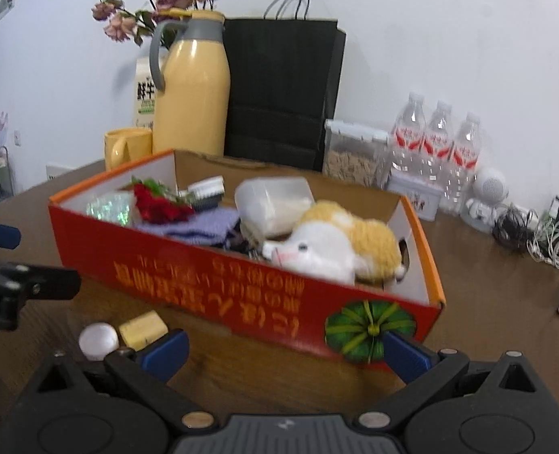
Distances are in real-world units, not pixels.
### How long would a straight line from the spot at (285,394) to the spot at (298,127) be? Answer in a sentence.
It's about 0.49 meters.

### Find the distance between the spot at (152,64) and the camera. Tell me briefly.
Close to 0.41 meters.

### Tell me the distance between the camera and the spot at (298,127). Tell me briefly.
0.55 meters from the camera.

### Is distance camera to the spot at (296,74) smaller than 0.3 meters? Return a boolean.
false

